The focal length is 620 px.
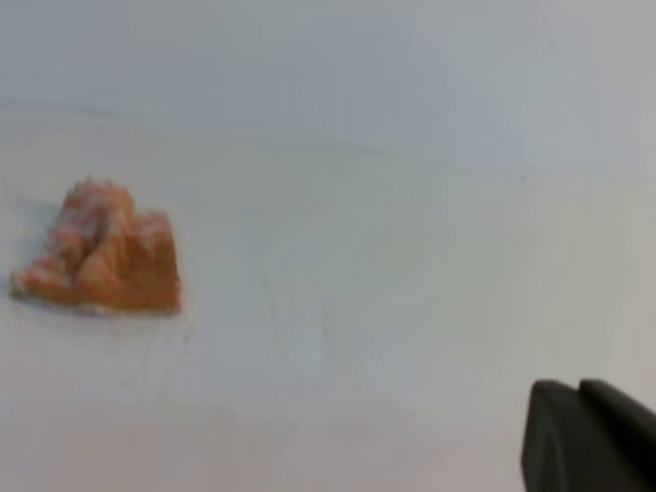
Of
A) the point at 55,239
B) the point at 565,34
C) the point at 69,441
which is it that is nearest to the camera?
the point at 69,441

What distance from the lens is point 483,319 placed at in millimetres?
415

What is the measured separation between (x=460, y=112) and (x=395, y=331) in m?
0.262

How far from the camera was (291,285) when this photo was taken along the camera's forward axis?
0.407 metres

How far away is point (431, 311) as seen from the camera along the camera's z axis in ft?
1.351

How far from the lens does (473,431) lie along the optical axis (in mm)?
339

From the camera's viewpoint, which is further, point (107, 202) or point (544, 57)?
point (544, 57)

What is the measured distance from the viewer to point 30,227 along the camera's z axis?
0.408 m

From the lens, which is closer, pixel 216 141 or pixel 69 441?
pixel 69 441

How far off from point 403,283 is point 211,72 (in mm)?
260

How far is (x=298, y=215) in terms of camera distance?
47.2cm

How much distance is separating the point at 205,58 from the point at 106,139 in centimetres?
11.0

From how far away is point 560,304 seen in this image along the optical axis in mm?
443

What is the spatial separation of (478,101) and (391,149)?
0.283ft

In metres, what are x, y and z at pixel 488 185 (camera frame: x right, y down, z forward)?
(0.154, -0.071, 0.561)

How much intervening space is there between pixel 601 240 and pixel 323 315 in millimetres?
270

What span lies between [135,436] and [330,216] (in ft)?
0.771

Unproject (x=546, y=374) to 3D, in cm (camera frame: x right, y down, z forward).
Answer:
(14.1, 6.8, 38.4)

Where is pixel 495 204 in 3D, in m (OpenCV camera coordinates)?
(0.153, -0.051, 0.537)

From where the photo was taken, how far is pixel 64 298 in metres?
0.359

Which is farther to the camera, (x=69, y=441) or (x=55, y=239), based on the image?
(x=55, y=239)

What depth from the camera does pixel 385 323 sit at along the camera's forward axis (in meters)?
0.395

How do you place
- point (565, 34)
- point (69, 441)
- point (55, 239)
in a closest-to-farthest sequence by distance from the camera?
point (69, 441)
point (55, 239)
point (565, 34)
